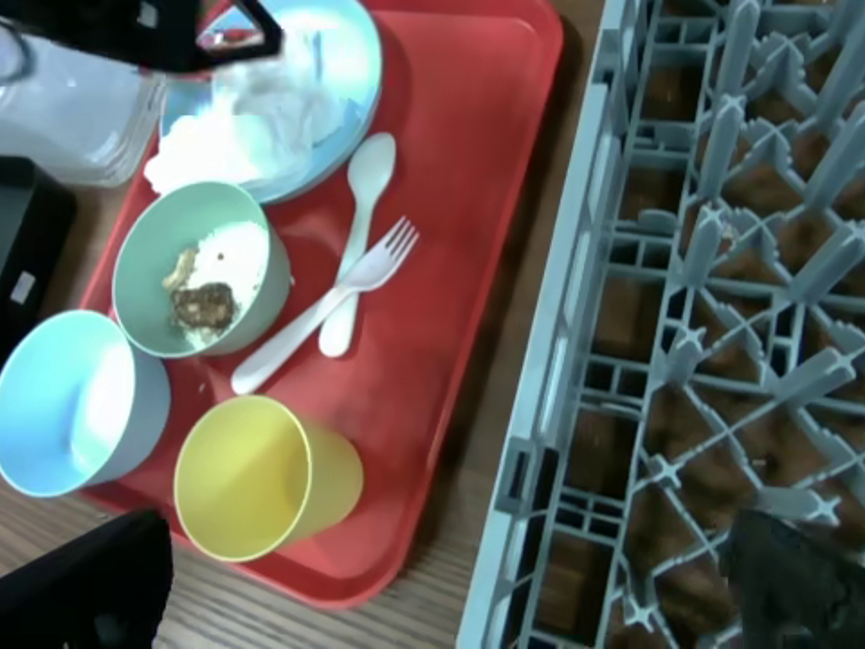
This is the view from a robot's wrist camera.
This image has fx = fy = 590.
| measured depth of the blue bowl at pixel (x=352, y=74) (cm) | 42 |
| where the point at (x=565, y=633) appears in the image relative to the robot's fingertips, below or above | below |
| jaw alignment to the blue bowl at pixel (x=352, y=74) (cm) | left by 7; up by 6 |
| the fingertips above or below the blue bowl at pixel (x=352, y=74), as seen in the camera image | below |
